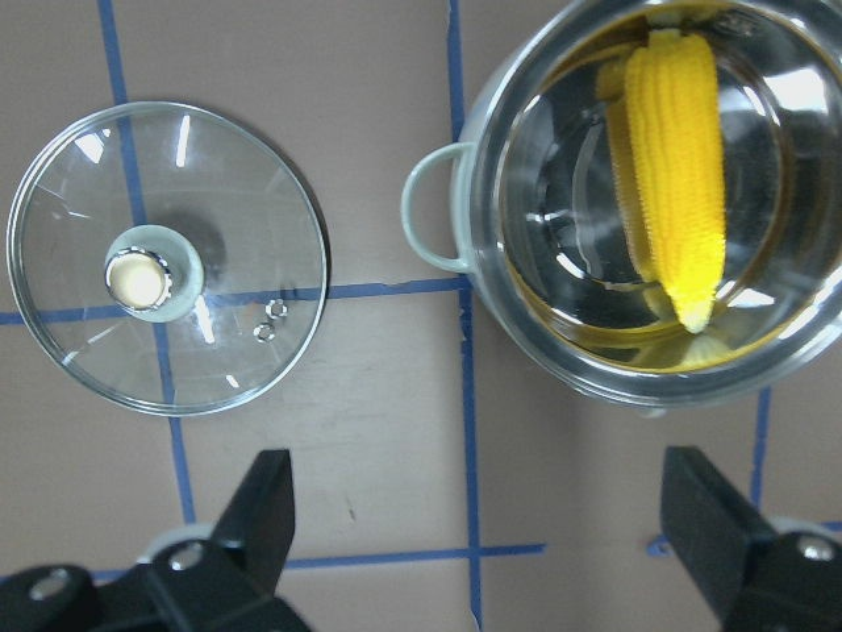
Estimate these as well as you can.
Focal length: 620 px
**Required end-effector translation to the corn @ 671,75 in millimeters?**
121 right / 132 up / 228 forward

